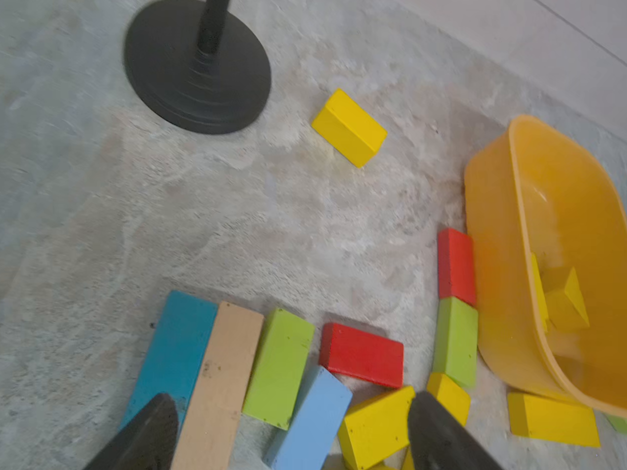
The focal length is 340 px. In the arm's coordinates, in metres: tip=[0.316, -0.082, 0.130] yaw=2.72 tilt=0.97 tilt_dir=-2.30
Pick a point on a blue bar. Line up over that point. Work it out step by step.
Blue bar: at (183, 330)
Spot straight below the gripper: (217, 391)
Error right in the picture ~ -0.023 m
Error up in the picture ~ 0.028 m
Picture right, in the arm's axes = (cos(yaw), sin(yaw)) = (cos(2.72), sin(2.72)) = (-0.912, 0.409)
Picture up, in the arm's axes = (-sin(yaw), cos(yaw)) = (-0.409, -0.912)
Move = error right * picture right + error up * picture up = -0.023 * (-0.912, 0.409) + 0.028 * (-0.409, -0.912) = (0.010, -0.035) m
Goal = tip + move = (0.316, -0.082) + (0.010, -0.035) = (0.326, -0.117) m
Distance to move = sqrt(0.010**2 + (-0.035)**2) = 0.036 m
Already lined up (within 0.02 m)? 0.036 >= 0.02, so no
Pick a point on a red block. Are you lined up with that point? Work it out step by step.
Red block: at (363, 355)
Spot straight below the gripper: (217, 391)
Error right in the picture ~ 0.093 m
Error up in the picture ~ 0.018 m
Picture right, in the arm's axes = (cos(yaw), sin(yaw)) = (cos(2.72), sin(2.72)) = (-0.912, 0.409)
Picture up, in the arm's axes = (-sin(yaw), cos(yaw)) = (-0.409, -0.912)
Move = error right * picture right + error up * picture up = 0.093 * (-0.912, 0.409) + 0.018 * (-0.409, -0.912) = (-0.092, 0.022) m
Goal = tip + move = (0.316, -0.082) + (-0.092, 0.022) = (0.224, -0.060) m
Distance to move = sqrt((-0.092)**2 + 0.022**2) = 0.095 m
Lined up (within 0.02 m)? 0.095 >= 0.02, so no
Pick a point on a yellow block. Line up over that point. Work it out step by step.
Yellow block: at (346, 126)
Spot straight below the gripper: (217, 391)
Error right in the picture ~ 0.082 m
Error up in the picture ~ 0.177 m
Picture right, in the arm's axes = (cos(yaw), sin(yaw)) = (cos(2.72), sin(2.72)) = (-0.912, 0.409)
Picture up, in the arm's axes = (-sin(yaw), cos(yaw)) = (-0.409, -0.912)
Move = error right * picture right + error up * picture up = 0.082 * (-0.912, 0.409) + 0.177 * (-0.409, -0.912) = (-0.147, -0.128) m
Goal = tip + move = (0.316, -0.082) + (-0.147, -0.128) = (0.169, -0.210) m
Distance to move = sqrt((-0.147)**2 + (-0.128)**2) = 0.195 m
Already lined up (within 0.02 m)? 0.195 >= 0.02, so no
